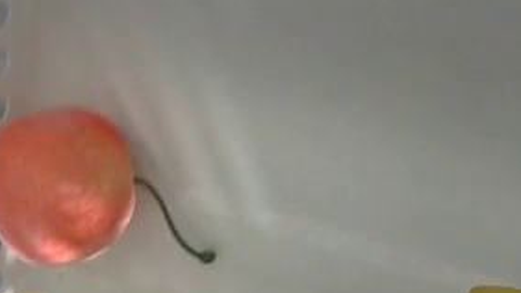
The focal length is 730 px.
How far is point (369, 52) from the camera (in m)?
0.20
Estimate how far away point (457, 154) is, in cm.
19.2
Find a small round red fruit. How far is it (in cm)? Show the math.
Position in the image: (52, 186)
Edge pixels: (21, 257), (134, 174)
Span in the image = sqrt((134 - 21)^2 + (257 - 174)^2) = 140 px
Physical span: about 3.8 cm
Distance = focal length * physical span / span in the image = 730 * 3.8 / 140 = 19.8 cm
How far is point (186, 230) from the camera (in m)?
0.23
